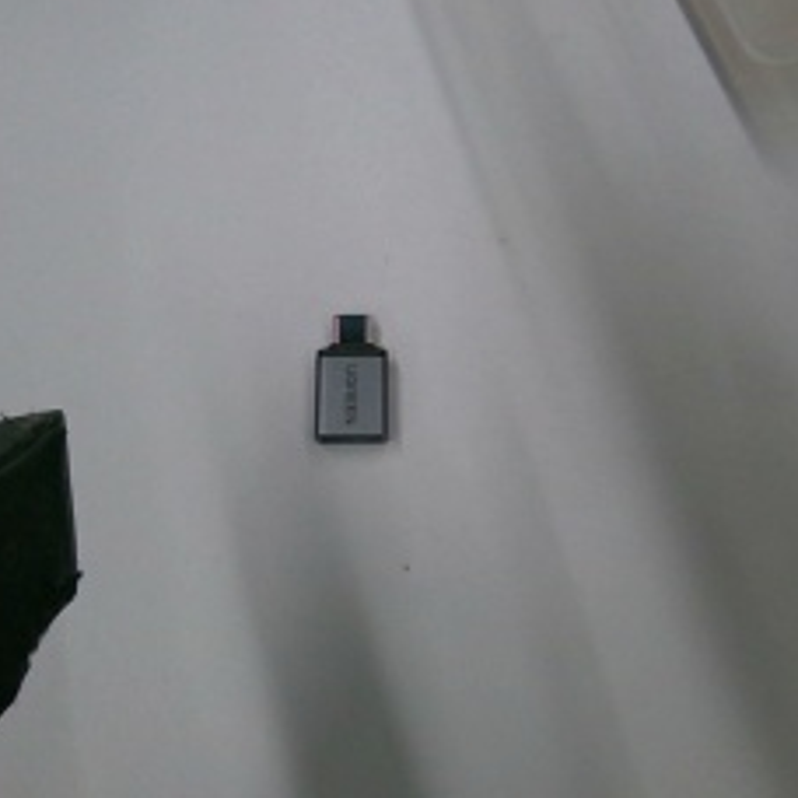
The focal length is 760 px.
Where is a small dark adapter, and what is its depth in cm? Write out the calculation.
Position in the image: (355, 358)
Edge pixels: (351, 316), (351, 442)
Apparent span = 442 - 316 = 126 px
Real span ≈ 2.6 cm
Distance = focal length × real span / apparent span = 760 × 2.6 / 126 = 15.7 cm
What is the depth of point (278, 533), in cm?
14.9
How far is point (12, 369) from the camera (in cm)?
16.1
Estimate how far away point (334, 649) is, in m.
0.142
